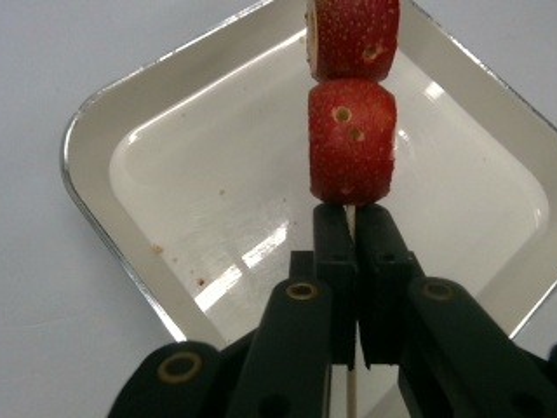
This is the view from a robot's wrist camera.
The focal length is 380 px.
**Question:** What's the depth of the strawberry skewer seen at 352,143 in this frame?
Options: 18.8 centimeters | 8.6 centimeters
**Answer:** 8.6 centimeters

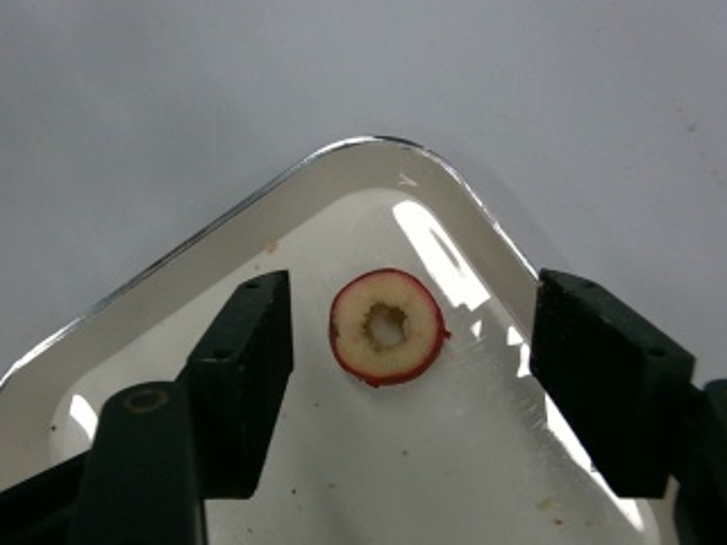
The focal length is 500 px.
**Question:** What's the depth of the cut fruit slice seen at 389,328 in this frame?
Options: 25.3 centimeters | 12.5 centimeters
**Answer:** 12.5 centimeters

